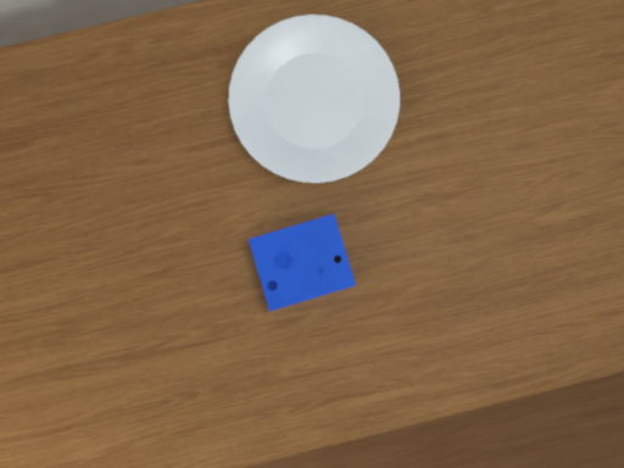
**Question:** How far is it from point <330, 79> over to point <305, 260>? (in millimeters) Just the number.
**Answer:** 287

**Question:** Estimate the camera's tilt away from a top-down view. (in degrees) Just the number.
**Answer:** 4

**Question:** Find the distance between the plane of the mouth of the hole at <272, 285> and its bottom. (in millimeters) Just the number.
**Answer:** 17

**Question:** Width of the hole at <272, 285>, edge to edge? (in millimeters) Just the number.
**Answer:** 15

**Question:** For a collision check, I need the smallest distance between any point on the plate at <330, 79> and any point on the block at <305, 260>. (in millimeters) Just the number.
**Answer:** 51

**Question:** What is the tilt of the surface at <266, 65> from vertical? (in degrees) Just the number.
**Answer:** 73

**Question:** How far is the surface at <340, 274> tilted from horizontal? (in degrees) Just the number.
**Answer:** 0

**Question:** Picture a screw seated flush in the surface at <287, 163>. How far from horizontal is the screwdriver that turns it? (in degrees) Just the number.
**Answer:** 74

